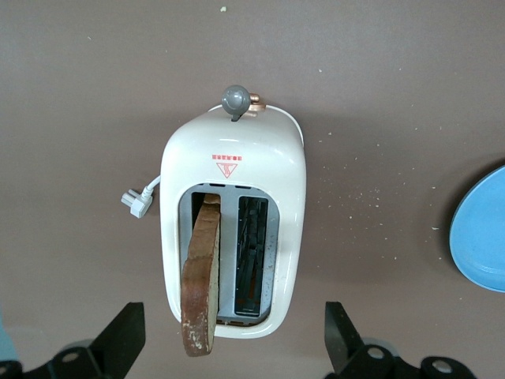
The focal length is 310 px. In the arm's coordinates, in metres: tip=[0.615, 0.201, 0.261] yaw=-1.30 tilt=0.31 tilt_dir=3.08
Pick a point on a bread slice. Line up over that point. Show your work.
Bread slice: at (200, 270)
Going straight down, the gripper lands at: (257, 210)
Offset right in the image ≈ -0.034 m
Offset up in the image ≈ -0.013 m
Image right, in the arm's axes = (cos(yaw), sin(yaw)) = (cos(-1.30), sin(-1.30)) = (0.267, -0.964)
Image up, in the arm's axes = (-sin(yaw), cos(yaw)) = (0.964, 0.267)
Move = offset right * image right + offset up * image up = -0.034 * (0.267, -0.964) + (-0.013) * (0.964, 0.267) = (-0.022, 0.029) m
Goal = tip + move = (0.615, 0.201) + (-0.022, 0.029) = (0.593, 0.230) m
Length of the move = sqrt((-0.022)^2 + 0.029^2) = 0.036 m
Lined up already (within 0.02 m)? 0.036 >= 0.02, so no
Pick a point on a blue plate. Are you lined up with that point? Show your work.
Blue plate: at (477, 228)
Going straight down, the gripper lands at: (257, 210)
Offset right in the image ≈ 0.284 m
Offset up in the image ≈ -0.083 m
Image right, in the arm's axes = (cos(yaw), sin(yaw)) = (cos(-1.30), sin(-1.30)) = (0.267, -0.964)
Image up, in the arm's axes = (-sin(yaw), cos(yaw)) = (0.964, 0.267)
Move = offset right * image right + offset up * image up = 0.284 * (0.267, -0.964) + (-0.083) * (0.964, 0.267) = (-0.004, -0.296) m
Goal = tip + move = (0.615, 0.201) + (-0.004, -0.296) = (0.611, -0.095) m
Length of the move = sqrt((-0.004)^2 + (-0.296)^2) = 0.296 m
Lined up (within 0.02 m)? 0.296 >= 0.02, so no
